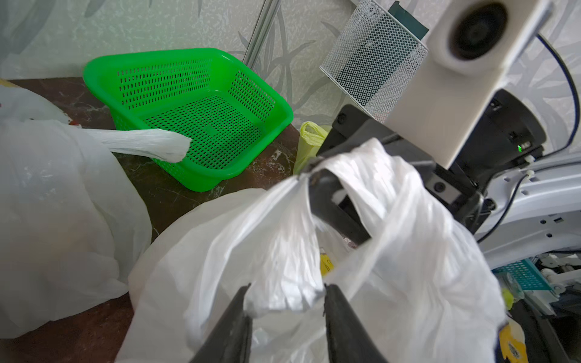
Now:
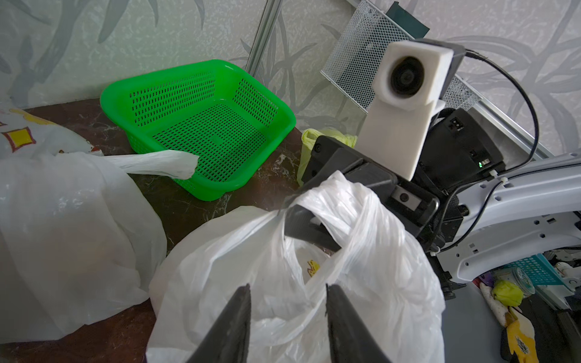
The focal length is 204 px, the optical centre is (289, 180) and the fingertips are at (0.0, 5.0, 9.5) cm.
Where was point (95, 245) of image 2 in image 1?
[66, 227]
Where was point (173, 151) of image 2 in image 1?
[162, 131]
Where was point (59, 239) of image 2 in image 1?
[22, 215]
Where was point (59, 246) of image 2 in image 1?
[21, 224]
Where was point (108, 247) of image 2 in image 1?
[83, 231]
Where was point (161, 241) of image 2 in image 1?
[146, 229]
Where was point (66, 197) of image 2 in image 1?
[33, 167]
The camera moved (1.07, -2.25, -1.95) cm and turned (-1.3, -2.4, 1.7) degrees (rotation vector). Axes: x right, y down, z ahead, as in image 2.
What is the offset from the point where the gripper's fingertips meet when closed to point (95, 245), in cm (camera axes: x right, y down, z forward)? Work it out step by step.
In image 1: (66, 227)
Lens distortion: small, but non-square pixels can throw off triangulation
Depth ≈ 21.2 cm
Right of the camera ≈ -20.3 cm
Down from the camera ≈ 6.4 cm
Offset = (right, down, depth) − fingertips = (-20.3, 6.4, 21.2) − (0.0, 5.0, 9.5) = (-20.3, 1.4, 11.7) cm
Between the fingers? no
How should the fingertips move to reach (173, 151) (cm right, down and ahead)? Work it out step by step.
In image 1: (162, 131)
Lens distortion: small
With the camera's turn undone = (162, 131) rotated by (1.3, 2.4, -1.7) degrees = (171, 131)
Parallax in y = 131 − 151 = -20 px
Pixels from centre = 131 − 180 = -49 px
Depth = (focal length × move down − pixels from centre × move ahead) / parallax = (204 × (-2.25) − (-49) × (-1.95)) / (-20) = (-459 − 95.55) / (-20) = -554.55 / (-20) = 27.7 cm
Right of the camera ≈ -15.8 cm
Down from the camera ≈ -3.7 cm
Offset = (right, down, depth) − fingertips = (-15.8, -3.7, 27.7) − (0.0, 5.0, 9.5) = (-15.8, -8.7, 18.2) cm
Between the fingers? no
